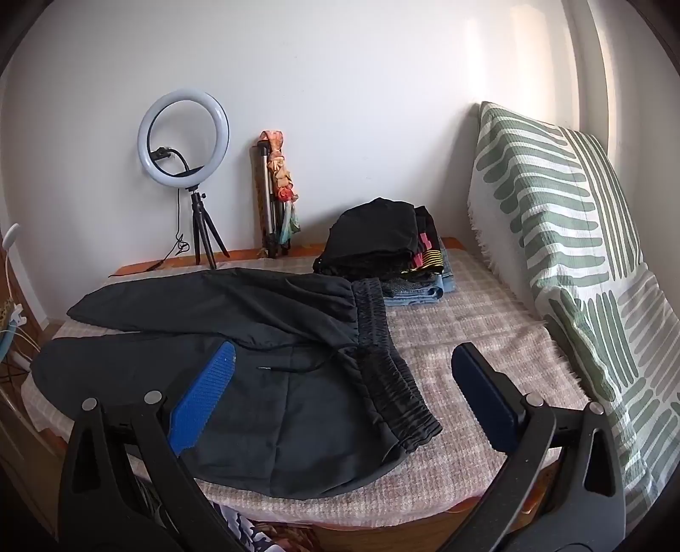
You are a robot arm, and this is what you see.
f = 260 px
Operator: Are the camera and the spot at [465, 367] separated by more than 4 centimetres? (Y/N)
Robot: Y
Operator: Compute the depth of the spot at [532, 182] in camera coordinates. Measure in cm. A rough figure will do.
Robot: 42 centimetres
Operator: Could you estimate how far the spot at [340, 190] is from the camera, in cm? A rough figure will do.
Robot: 66 centimetres
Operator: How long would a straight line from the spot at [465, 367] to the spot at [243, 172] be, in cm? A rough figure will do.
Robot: 67 centimetres
